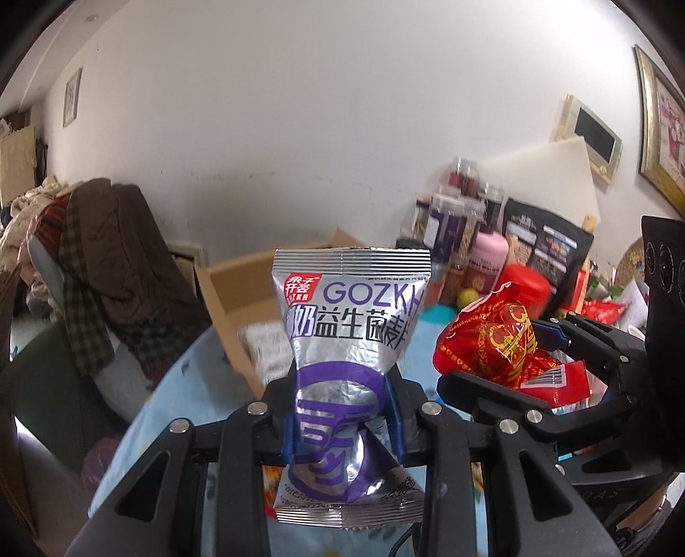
Input: Would the point at x=220, y=172 be farther from the viewpoint than the box at x=240, y=296? Write 1 for yes and 0 for no.
Output: 1
Input: Estimate the distance between the camera and the red packet at x=501, y=339.
Output: 0.106 meters.
Input: Tell me the distance between the camera and the pink bottle at x=490, y=253.
Output: 0.473 meters.
Input: Guess how far the point at x=484, y=385 is from the lens.
Output: 0.090 meters.
Input: What's the camera depth reading for the point at x=415, y=113?
Output: 0.488 meters.
Input: what is distance of the point at x=132, y=414 to the camera
Output: 0.456 meters.
Input: The point at x=334, y=63 — depth?
Output: 0.461 meters.
